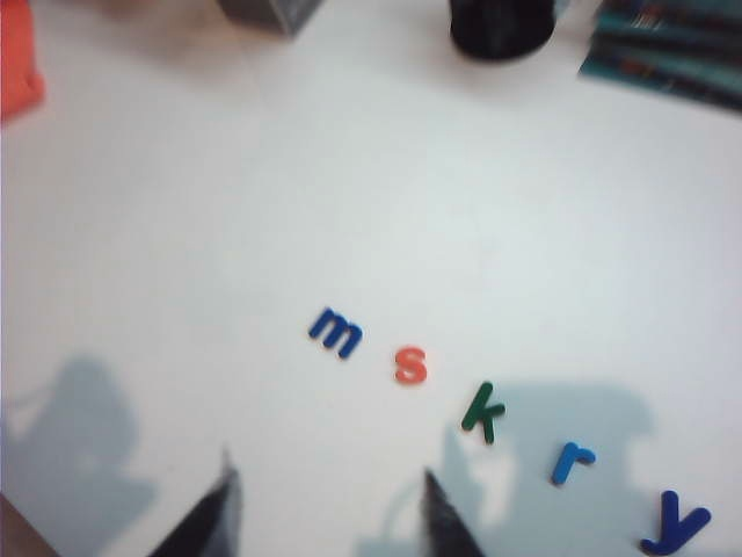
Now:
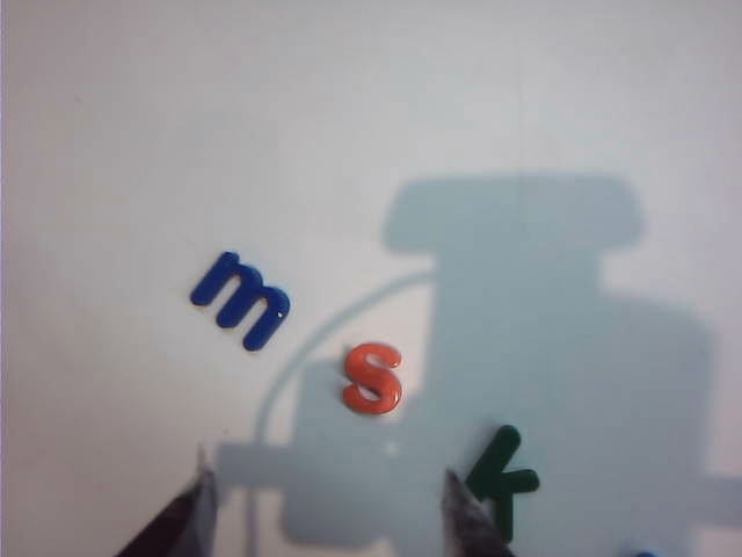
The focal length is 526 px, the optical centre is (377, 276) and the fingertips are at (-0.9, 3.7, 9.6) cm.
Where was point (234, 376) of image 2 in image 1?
[333, 374]
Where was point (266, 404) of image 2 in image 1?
[351, 386]
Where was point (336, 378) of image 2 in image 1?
[390, 368]
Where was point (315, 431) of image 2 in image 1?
[379, 397]
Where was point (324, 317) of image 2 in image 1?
[382, 336]
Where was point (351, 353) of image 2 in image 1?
[397, 353]
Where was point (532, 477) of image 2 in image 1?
[501, 406]
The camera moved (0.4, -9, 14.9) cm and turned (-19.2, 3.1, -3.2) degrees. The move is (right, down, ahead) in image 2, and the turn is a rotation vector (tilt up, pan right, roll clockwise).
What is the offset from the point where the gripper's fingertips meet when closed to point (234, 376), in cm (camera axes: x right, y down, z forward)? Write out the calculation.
In image 1: (333, 374)
Lens distortion: small
Without the rotation = (333, 374) rotated by (19.2, -3.1, 3.2) degrees = (304, 193)
Parallax in y = 193 - 376 = -183 px
Pixels from centre = 193 - 276 = -83 px
Depth = (focal length · move down - pixels from centre · move ahead) / parallax = (526 · (-9) - (-83) · 14.9) / (-183) = (-4734 - (-1236.7)) / (-183) = -3497.3 / (-183) = 19.1 cm
Right of the camera = (x - centre x) · depth / focal length = (234 - 377) · 19.1 / 526 = -5.2 cm
Down from the camera = (y - centre y) · depth / focal length = (376 - 276) · 19.1 / 526 = 3.6 cm
Offset = (right, down, depth) - fingertips = (-5.2, 3.6, 19.1) - (-0.9, 3.7, 9.6) = (-4.3, -0.1, 9.5) cm
Between the fingers? no
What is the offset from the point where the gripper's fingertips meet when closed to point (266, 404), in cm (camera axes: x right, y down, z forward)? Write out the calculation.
In image 1: (351, 386)
Lens distortion: small
Without the rotation = (351, 386) rotated by (19.2, -3.1, 3.2) degrees = (321, 206)
Parallax in y = 206 - 404 = -198 px
Pixels from centre = 206 - 276 = -70 px
Depth = (focal length · move down - pixels from centre · move ahead) / parallax = (526 · (-9) - (-70) · 14.9) / (-198) = (-4734 - (-1043)) / (-198) = -3691 / (-198) = 18.6 cm
Right of the camera = (x - centre x) · depth / focal length = (266 - 377) · 18.6 / 526 = -3.9 cm
Down from the camera = (y - centre y) · depth / focal length = (404 - 276) · 18.6 / 526 = 4.5 cm
Offset = (right, down, depth) - fingertips = (-3.9, 4.5, 18.6) - (-0.9, 3.7, 9.6) = (-3.0, 0.8, 9.0) cm
Between the fingers? no
